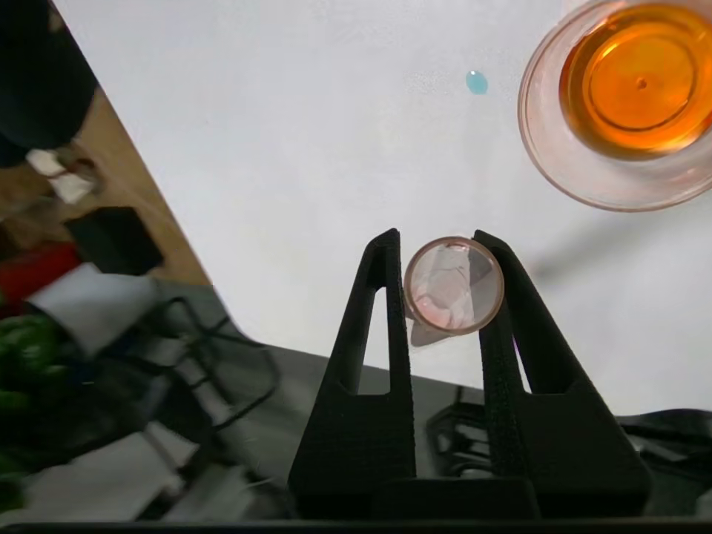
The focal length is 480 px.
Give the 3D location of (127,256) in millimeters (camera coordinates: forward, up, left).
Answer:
(2161, 44, 985)

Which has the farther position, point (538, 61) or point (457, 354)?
point (457, 354)

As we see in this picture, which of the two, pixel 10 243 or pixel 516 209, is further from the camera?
pixel 10 243

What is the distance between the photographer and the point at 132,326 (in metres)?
2.422

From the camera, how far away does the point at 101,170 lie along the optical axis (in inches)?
85.02

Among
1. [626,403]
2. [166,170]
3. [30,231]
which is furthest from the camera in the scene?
[30,231]

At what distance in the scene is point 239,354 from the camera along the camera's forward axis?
2.453 m

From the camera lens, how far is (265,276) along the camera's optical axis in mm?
465

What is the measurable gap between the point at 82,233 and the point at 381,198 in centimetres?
217.6

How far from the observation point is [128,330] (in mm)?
2398

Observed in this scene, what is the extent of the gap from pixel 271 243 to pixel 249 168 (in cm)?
7.2

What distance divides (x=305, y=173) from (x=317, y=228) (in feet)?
0.157

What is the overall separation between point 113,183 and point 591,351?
2255 millimetres

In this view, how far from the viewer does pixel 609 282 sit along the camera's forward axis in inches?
10.68

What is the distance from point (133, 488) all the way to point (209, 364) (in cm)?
66.6

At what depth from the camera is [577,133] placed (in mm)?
232

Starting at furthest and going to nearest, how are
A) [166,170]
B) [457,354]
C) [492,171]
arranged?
[166,170] > [457,354] > [492,171]

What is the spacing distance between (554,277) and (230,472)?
3.526m

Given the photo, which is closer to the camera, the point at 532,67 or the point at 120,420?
the point at 532,67

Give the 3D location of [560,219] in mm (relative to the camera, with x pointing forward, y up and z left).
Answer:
(266, 28, -118)

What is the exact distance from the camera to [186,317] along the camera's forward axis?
2.512 meters

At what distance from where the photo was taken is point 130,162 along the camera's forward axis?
1.991 metres

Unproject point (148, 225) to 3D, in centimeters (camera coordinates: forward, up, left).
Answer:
(222.8, 18.5, 92.3)
